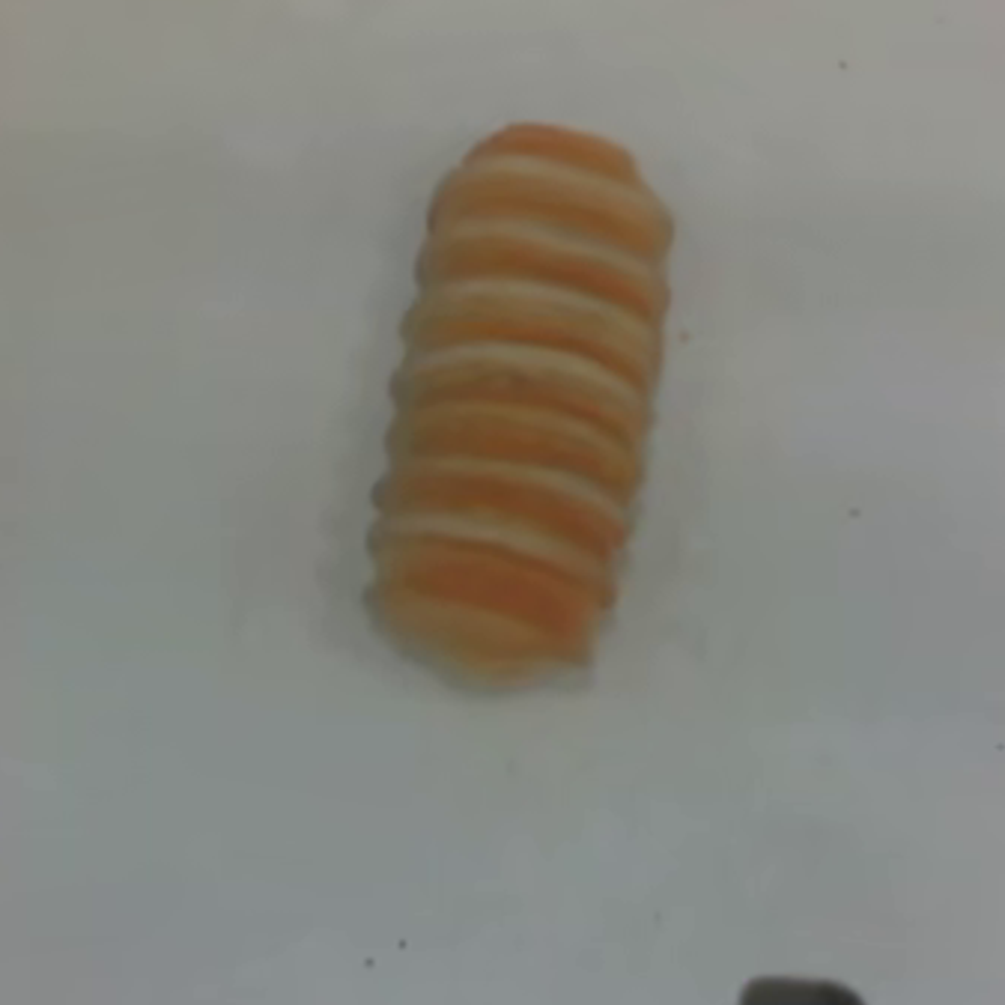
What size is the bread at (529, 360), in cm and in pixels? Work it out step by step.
Actual size: about 14.3 cm
Endpoints: (476, 680), (568, 129)
Size in pixels = sqrt((568 - 476)^2 + (680 - 129)^2) = 559 px
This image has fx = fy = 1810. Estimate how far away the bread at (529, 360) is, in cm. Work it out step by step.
Depth = focal length * actual size / size in pixels = 1810 * 14.3 / 559 = 46.3 cm
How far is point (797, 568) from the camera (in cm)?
44.9
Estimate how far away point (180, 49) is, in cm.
51.4
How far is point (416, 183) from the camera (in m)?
0.495
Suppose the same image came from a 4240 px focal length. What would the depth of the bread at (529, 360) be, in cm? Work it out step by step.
Depth = focal length * actual size / size in pixels = 4240 * 14.3 / 559 = 108.5 cm
